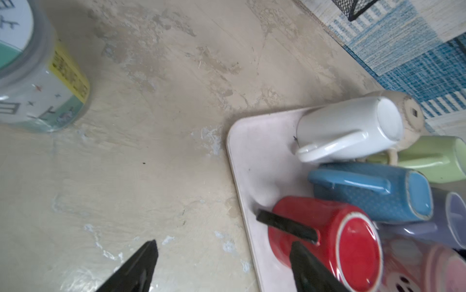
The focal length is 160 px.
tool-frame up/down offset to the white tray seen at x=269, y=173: 5.5 cm down
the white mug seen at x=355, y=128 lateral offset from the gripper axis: 15.6 cm to the right
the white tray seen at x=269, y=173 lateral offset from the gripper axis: 6.3 cm to the right
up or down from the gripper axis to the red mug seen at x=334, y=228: down
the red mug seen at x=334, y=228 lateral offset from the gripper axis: 10.2 cm to the right
